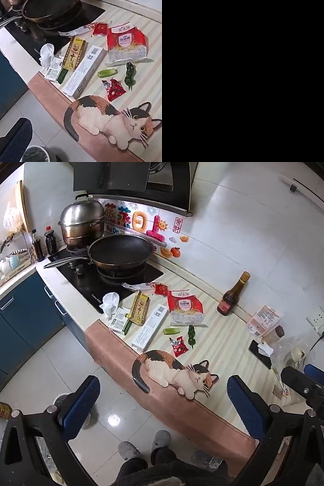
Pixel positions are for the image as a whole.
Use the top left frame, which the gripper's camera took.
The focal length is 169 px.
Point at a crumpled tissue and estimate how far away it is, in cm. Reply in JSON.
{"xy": [47, 54], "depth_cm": 66.1}
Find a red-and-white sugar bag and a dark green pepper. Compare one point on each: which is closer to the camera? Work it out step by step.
Red-and-white sugar bag: at (127, 47), depth: about 62.9 cm
Dark green pepper: at (129, 74), depth: about 56.4 cm
Compare the depths: 56.4 < 62.9
Answer: dark green pepper
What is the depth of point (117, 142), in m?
0.458
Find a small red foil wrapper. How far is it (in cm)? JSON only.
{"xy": [113, 90], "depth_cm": 54.3}
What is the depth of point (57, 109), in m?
0.558
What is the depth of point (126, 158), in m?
0.426
